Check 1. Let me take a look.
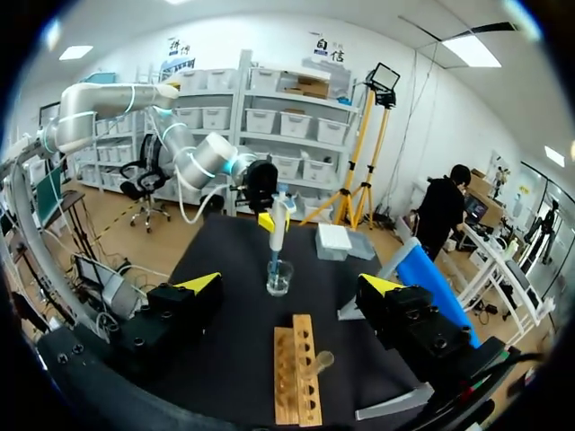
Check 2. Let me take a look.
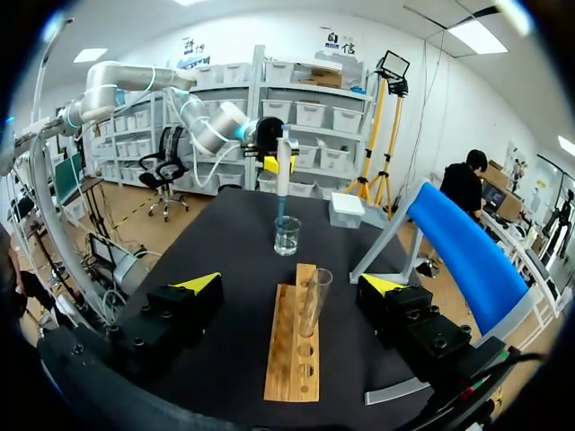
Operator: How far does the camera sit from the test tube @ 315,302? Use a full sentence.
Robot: The test tube @ 315,302 lies at roughly 17 centimeters from the camera.
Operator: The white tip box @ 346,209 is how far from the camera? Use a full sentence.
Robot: In camera coordinates, the white tip box @ 346,209 has a depth of 59 centimeters.
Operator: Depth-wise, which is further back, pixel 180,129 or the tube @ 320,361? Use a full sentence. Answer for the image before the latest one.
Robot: From the camera's viewpoint, the farther of pixel 180,129 and the tube @ 320,361 is pixel 180,129.
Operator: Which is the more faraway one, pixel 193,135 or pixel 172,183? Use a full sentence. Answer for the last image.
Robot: Checking pixel 193,135 against pixel 172,183, the farther from the camera turns out to be pixel 172,183.
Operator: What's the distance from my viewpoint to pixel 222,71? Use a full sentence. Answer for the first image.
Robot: From the look of it, pixel 222,71 is 139 centimeters from the camera.
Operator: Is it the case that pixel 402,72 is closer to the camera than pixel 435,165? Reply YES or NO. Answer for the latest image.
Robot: YES
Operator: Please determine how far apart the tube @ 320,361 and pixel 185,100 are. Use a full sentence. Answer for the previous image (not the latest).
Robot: Measured point to point, the tube @ 320,361 and pixel 185,100 are 266 centimeters apart.
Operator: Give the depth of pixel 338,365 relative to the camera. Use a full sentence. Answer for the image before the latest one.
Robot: Looking through the camera, pixel 338,365 is about 31 centimeters away.
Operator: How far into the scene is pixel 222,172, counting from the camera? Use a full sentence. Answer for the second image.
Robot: Pixel 222,172 appears at a camera distance of 210 centimeters.
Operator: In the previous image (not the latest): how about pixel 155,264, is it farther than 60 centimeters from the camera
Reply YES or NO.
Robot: YES
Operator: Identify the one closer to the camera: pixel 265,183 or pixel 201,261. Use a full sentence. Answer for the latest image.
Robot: Comparing how far pixel 265,183 and pixel 201,261 are from the camera, the nearer is pixel 201,261.
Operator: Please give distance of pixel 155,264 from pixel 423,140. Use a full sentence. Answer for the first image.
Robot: The real-world distance between pixel 155,264 and pixel 423,140 is approximately 347 centimeters.
